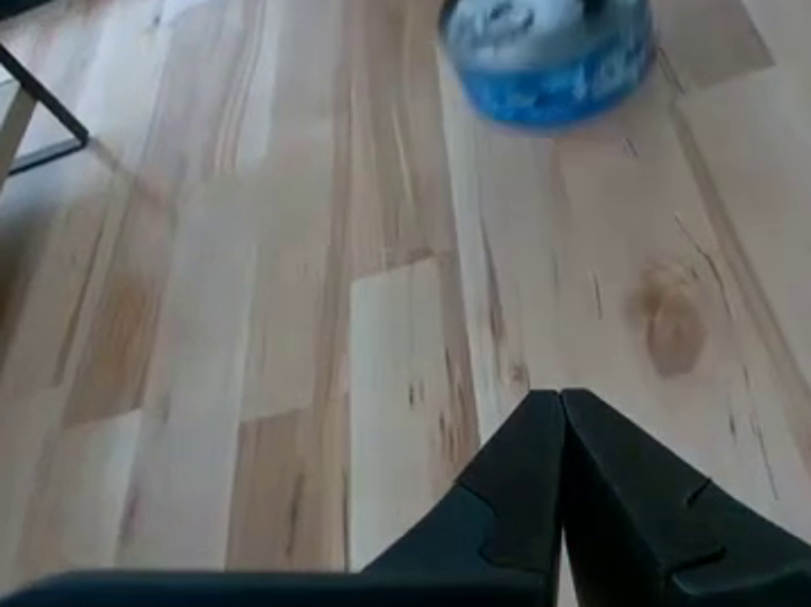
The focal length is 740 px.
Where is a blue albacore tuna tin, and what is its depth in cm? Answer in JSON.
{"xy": [551, 64], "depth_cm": 26.7}
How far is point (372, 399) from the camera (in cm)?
24.6
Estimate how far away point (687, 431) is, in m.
0.207
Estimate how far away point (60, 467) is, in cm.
27.3
